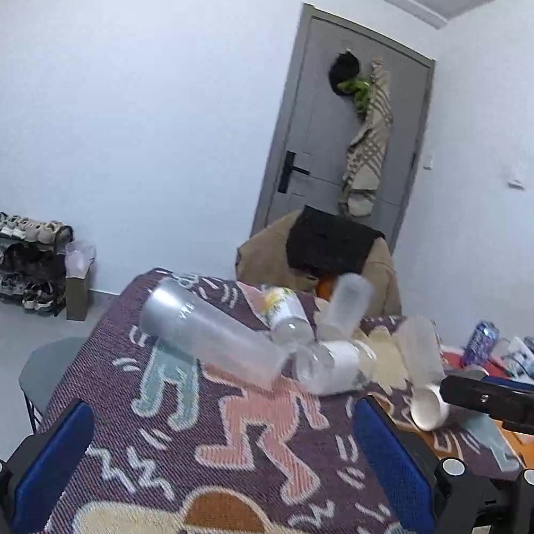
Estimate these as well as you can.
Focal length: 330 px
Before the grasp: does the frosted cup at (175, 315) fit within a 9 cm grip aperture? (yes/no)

yes

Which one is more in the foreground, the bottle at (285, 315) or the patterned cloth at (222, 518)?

the patterned cloth

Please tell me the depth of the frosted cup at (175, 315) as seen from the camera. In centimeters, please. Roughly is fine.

41 cm

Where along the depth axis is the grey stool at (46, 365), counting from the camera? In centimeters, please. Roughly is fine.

81 cm

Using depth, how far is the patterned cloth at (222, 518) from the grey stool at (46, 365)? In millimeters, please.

754 mm

